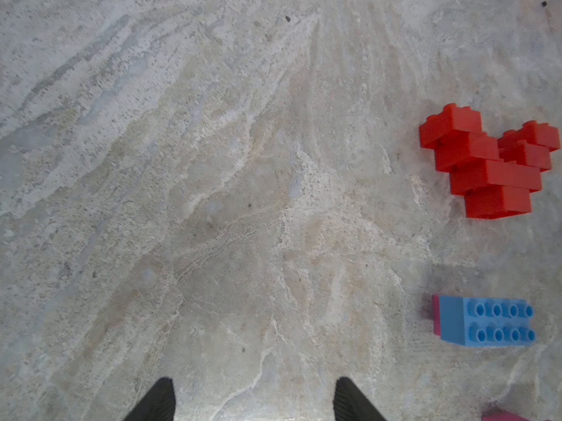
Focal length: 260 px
How long do you think the longer blue studded brick at (478, 321) is? -> Roughly 0.067 m
What depth does the camera see the longer blue studded brick at (478, 321) at? -> Roughly 0.185 m
